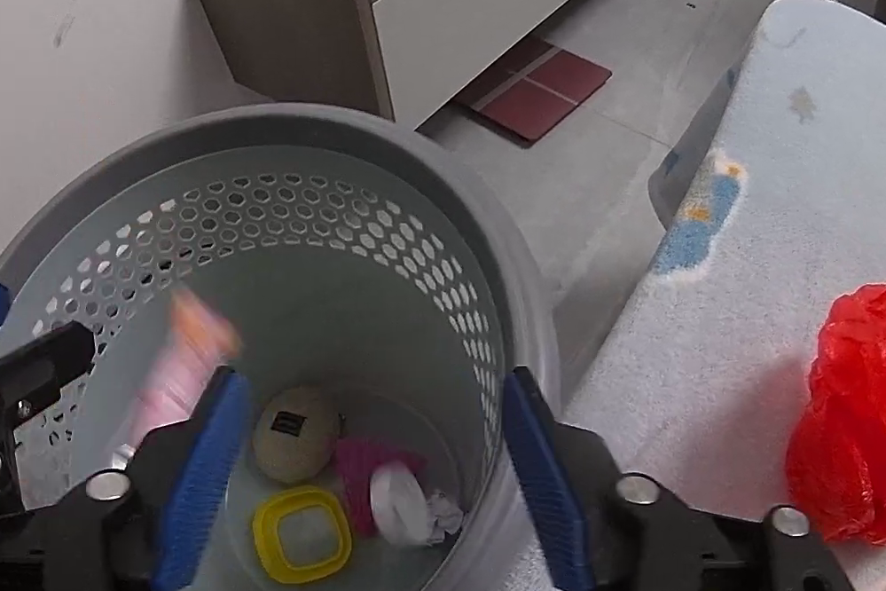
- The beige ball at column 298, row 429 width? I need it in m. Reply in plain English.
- The breadth of the beige ball at column 298, row 429 is about 0.060 metres.
